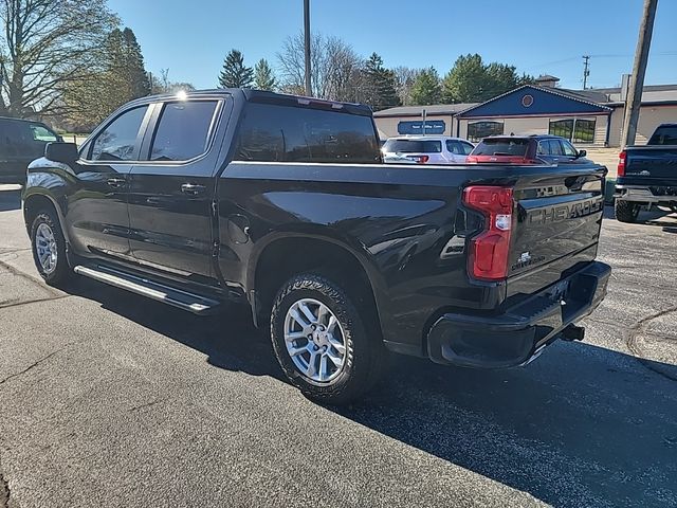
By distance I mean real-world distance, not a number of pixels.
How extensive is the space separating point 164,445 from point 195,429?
0.20 m

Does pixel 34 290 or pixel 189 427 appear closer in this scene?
pixel 189 427

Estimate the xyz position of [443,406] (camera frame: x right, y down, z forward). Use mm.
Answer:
(668, 971, 3244)

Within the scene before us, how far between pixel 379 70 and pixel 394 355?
7031cm

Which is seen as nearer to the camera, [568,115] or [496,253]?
[496,253]

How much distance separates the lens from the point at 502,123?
3991 cm

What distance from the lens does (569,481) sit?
250cm

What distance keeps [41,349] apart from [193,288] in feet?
4.16

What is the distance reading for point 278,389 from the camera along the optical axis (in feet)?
11.3

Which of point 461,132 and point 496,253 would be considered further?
point 461,132

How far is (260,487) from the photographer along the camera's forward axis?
2.45 meters

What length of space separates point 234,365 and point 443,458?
1.75 meters

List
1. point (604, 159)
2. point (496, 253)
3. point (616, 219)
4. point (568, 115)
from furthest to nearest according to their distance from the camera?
1. point (568, 115)
2. point (604, 159)
3. point (616, 219)
4. point (496, 253)

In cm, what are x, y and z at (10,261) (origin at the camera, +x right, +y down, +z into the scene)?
(-444, 11, 691)

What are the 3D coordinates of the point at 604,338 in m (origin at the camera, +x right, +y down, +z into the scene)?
(2.26, 0.72, 4.35)

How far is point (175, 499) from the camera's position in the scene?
93.2 inches

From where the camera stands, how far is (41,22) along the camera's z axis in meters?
26.6

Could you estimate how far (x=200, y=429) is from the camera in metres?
2.94

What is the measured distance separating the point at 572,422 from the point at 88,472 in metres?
2.69

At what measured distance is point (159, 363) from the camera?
3797 mm

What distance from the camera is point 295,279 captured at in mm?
3289

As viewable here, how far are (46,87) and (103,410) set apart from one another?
29.1m

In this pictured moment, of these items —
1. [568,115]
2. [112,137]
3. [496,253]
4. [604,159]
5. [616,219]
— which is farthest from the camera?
[568,115]
